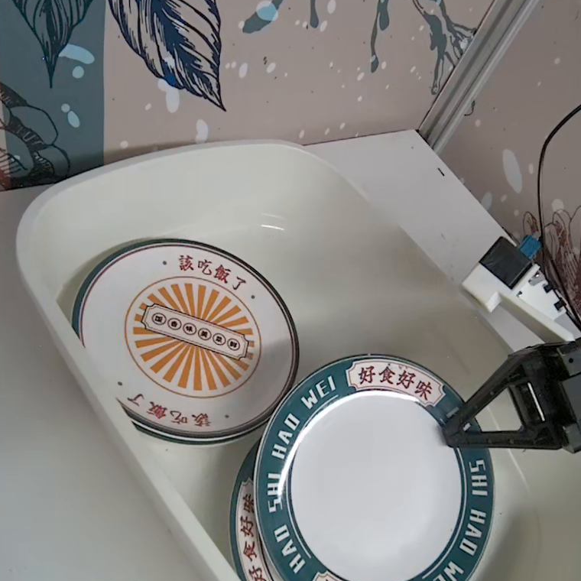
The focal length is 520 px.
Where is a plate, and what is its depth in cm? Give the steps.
Location: (378, 502)
Endpoints: (261, 495), (492, 486)
Size in the image = sqrt((492 - 261)**2 + (495 - 486)**2) = 231 px
Real size ~ 17.7 cm
Distance from the camera = focal length * real size / size in the image = 520 * 17.7 / 231 = 39.8 cm
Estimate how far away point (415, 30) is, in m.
0.68
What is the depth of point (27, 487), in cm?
33.5
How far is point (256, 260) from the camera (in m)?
0.53
